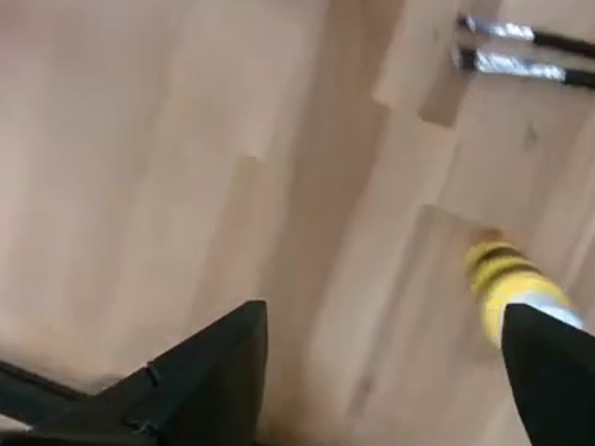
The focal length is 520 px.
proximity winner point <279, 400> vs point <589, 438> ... point <589, 438>
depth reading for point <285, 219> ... 28.2 cm
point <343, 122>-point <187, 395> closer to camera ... point <187, 395>
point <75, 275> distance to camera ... 30.8 cm
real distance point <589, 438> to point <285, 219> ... 22.0 cm
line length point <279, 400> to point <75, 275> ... 13.8 cm
